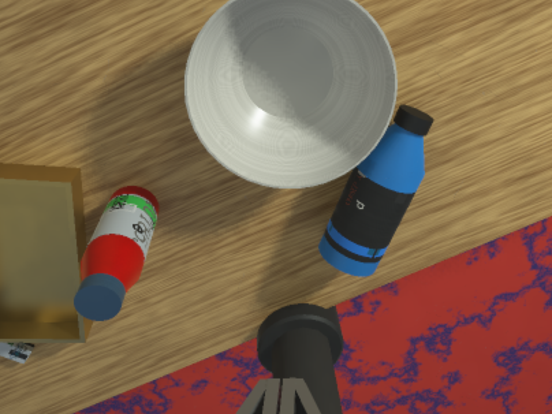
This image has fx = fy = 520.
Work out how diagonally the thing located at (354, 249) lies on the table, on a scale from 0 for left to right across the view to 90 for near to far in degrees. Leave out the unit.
71
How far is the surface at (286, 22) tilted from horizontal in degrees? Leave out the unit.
37
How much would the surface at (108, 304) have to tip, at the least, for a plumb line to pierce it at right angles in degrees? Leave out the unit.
0
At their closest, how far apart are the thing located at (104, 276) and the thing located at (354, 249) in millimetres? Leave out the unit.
143
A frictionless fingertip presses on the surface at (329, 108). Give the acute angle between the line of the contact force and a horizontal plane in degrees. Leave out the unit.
50
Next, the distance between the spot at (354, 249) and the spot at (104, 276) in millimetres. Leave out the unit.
197
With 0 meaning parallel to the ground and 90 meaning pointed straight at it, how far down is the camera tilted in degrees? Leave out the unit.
60
